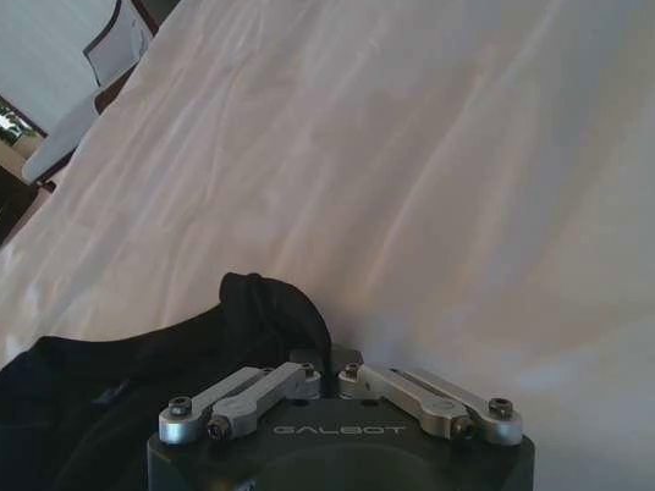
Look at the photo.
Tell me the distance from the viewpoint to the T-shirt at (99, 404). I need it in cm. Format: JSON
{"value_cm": 28.9}
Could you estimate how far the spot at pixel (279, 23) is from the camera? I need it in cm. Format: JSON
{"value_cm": 59.4}
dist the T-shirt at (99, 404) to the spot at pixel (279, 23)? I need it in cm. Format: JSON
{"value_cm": 49.1}
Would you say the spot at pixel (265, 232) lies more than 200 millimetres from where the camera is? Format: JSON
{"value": true}
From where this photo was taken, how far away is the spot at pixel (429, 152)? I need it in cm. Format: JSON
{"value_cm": 27.5}
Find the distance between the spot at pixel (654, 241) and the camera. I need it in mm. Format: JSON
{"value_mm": 174}
